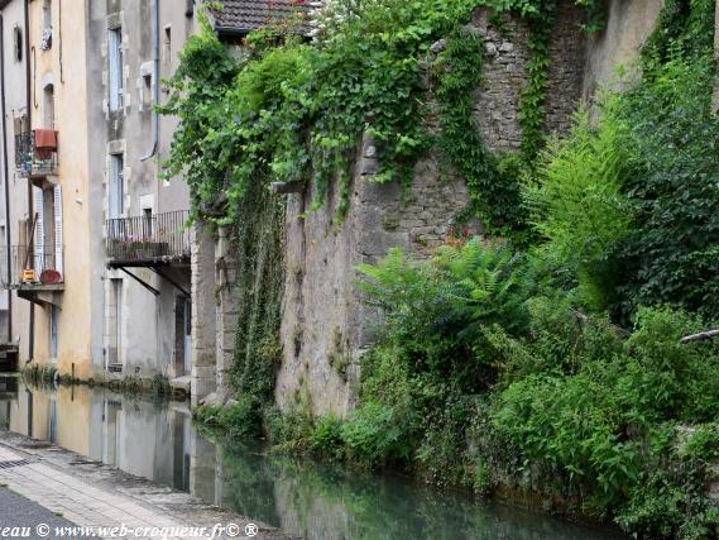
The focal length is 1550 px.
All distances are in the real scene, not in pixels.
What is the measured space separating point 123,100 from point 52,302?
6.53 metres

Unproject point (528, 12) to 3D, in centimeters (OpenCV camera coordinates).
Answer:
(200, -304, 1827)

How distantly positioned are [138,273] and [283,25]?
10.9 metres

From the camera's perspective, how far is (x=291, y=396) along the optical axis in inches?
790

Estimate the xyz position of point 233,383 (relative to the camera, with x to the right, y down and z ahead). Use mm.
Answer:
(-1828, 1646, 22390)

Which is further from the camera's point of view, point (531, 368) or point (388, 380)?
point (388, 380)

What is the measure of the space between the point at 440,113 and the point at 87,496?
7285mm

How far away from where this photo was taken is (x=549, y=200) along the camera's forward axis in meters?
15.1

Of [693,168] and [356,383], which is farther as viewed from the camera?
[356,383]

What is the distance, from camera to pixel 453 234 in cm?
1810

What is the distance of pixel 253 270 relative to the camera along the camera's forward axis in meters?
22.2

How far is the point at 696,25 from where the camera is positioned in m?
15.8

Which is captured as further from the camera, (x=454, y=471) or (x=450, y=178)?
(x=450, y=178)

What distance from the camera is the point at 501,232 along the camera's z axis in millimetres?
18204

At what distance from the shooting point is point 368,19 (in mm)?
18017

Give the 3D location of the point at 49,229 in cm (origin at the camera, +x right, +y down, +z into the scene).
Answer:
(-750, -98, 3743)

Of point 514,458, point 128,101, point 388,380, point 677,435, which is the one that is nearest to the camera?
point 677,435

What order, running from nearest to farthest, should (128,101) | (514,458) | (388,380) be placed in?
1. (514,458)
2. (388,380)
3. (128,101)

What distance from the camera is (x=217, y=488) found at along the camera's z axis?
53.6 feet

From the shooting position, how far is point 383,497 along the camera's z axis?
15214 millimetres

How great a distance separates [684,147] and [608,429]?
3.16m

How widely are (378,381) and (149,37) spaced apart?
1557cm

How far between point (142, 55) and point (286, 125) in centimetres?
1259
